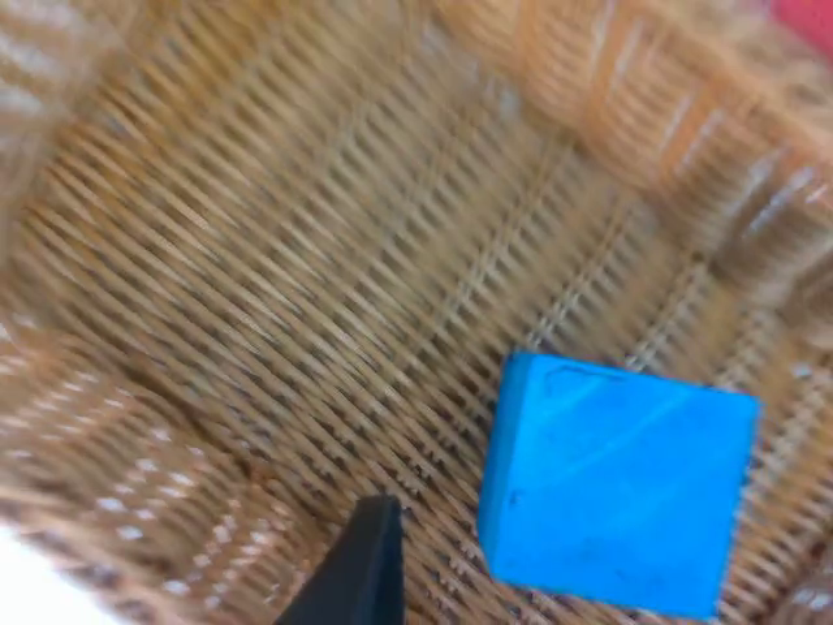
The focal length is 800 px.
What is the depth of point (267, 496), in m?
0.224
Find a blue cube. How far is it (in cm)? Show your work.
Location: (618, 488)
Endpoints: (589, 600), (636, 373)
Size in pixels = sqrt((636 - 589)**2 + (600 - 373)**2) = 232 px
Actual size ~ 4.9 cm
Depth = focal length * actual size / size in pixels = 800 * 4.9 / 232 = 16.9 cm
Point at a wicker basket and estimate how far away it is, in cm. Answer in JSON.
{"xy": [262, 235], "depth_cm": 22.3}
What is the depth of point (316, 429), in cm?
22.6
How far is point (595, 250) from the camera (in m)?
0.226
